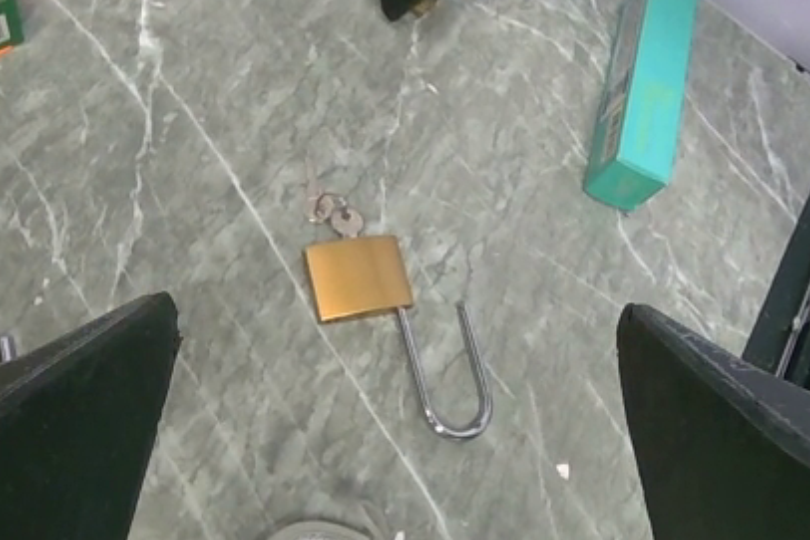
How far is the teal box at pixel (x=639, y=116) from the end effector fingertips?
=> 16.2 inches
